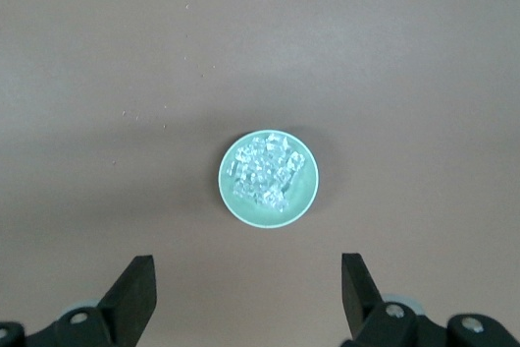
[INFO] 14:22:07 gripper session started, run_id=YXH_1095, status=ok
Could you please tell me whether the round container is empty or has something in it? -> It has a pile of small clear pieces in it.
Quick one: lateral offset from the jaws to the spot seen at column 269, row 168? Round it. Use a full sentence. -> To be in line with the spot seen at column 269, row 168, the fingertips should slide 0.01 m to the right.
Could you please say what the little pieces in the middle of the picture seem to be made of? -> They seem to be made of a clear material such as plastic, glass or ice.
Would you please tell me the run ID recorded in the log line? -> The run ID is YXH_1095.
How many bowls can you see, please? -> Just one.
